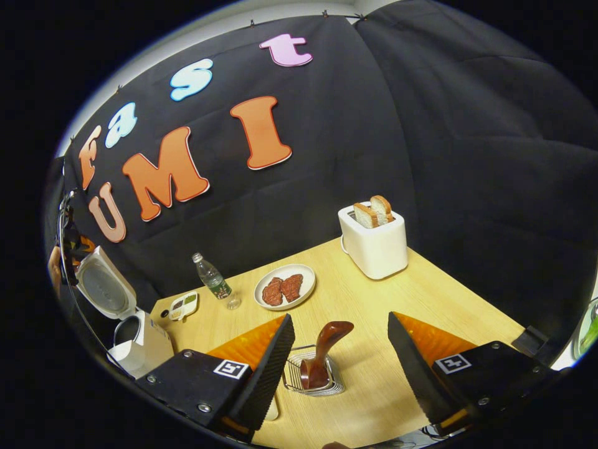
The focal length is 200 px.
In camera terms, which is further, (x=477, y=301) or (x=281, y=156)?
(x=281, y=156)

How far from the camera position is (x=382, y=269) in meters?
0.43

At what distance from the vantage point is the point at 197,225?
0.69 m

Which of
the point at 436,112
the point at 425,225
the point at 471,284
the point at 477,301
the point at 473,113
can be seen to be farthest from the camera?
the point at 425,225

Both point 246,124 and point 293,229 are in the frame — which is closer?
point 246,124

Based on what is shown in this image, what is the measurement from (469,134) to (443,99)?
157mm

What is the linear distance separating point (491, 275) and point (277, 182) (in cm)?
84.1

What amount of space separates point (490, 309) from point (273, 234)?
2.350 ft

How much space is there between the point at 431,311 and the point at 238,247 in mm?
674

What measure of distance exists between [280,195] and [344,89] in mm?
510

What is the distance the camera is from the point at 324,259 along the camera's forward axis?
2.155ft

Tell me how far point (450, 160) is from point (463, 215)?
215mm

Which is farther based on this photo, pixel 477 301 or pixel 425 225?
pixel 425 225

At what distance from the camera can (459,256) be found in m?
0.55

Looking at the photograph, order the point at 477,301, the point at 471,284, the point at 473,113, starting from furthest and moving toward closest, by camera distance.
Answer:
the point at 471,284 > the point at 473,113 > the point at 477,301

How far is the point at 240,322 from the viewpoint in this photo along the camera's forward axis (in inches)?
19.17

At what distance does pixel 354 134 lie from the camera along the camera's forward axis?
0.62 metres

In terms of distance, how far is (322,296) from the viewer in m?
0.49

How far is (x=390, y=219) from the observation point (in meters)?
0.40

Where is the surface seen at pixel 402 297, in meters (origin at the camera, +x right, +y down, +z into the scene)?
(0.227, 0.188, 0.375)

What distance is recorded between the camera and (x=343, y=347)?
1.026 ft

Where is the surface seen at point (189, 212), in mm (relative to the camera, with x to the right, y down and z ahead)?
(-417, -49, 663)

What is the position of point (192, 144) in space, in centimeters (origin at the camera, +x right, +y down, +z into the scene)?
(-38.4, -30.6, 56.8)
